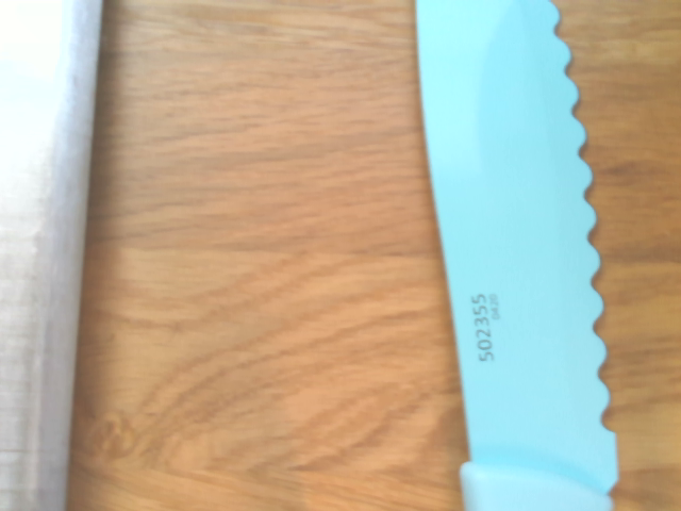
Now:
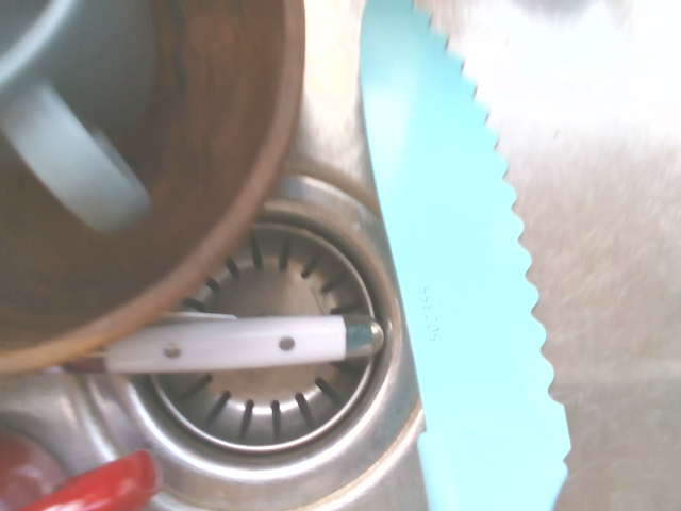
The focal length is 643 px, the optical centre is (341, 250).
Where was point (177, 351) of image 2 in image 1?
out of view
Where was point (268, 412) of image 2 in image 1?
out of view
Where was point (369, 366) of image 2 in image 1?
out of view
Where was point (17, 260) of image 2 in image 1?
out of view
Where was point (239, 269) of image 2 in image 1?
out of view
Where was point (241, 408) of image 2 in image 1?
out of view
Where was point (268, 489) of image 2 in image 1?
out of view
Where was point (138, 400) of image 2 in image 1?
out of view
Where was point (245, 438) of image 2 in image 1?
out of view
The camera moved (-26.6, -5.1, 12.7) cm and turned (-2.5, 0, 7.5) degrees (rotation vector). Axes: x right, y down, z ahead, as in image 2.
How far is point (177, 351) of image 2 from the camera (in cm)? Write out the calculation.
In image 1: out of view, so can't triangulate
Depth: about 19.2 cm
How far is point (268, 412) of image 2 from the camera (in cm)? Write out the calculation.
In image 1: out of view, so can't triangulate
Depth: about 21.8 cm
